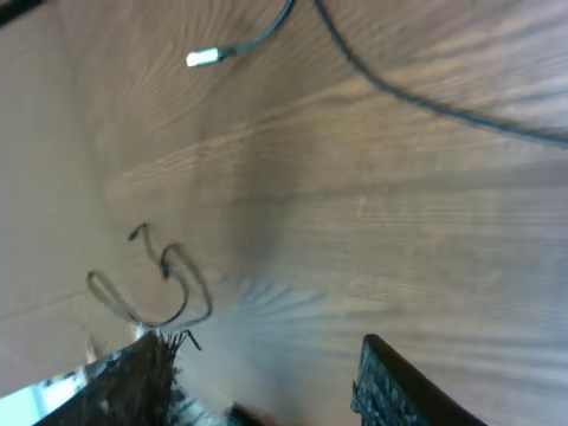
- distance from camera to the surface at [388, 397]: 74 millimeters.
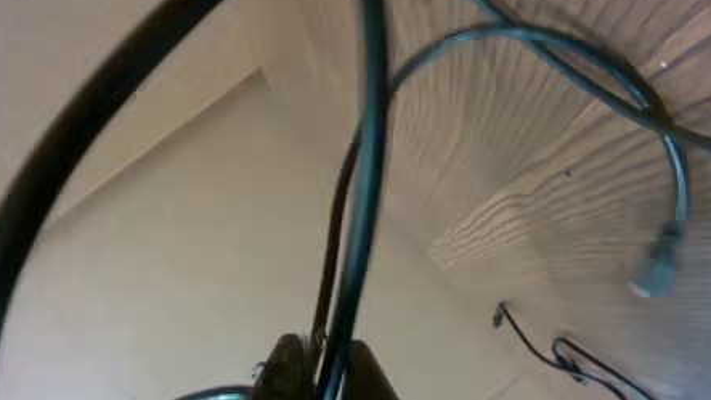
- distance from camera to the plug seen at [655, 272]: 254 millimeters.
